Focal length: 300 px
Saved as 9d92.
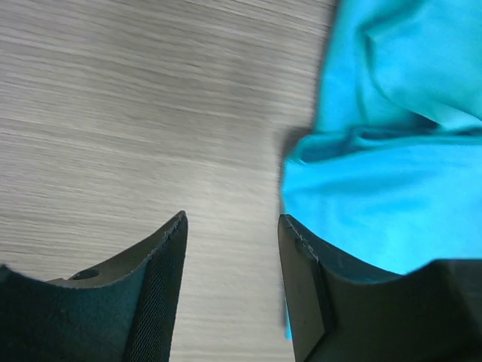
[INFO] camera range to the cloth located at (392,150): 0.201 meters.
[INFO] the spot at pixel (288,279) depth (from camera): 0.116 meters.
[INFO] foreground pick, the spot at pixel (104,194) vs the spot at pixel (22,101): The spot at pixel (22,101).
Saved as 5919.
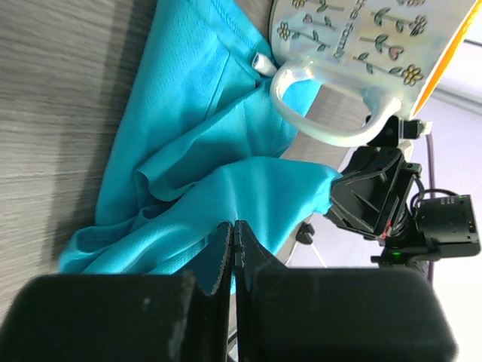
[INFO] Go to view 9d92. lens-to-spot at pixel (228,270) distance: 0.251 meters.
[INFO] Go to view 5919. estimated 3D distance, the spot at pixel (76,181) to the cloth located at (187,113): 0.075 meters.
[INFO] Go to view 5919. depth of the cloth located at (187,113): 0.186 meters.
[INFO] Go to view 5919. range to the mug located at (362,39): 0.181 meters.
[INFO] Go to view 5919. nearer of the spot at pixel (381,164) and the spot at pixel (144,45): The spot at pixel (144,45).
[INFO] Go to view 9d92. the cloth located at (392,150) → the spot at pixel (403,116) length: 0.025 meters.
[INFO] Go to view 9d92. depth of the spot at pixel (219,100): 0.193 meters.
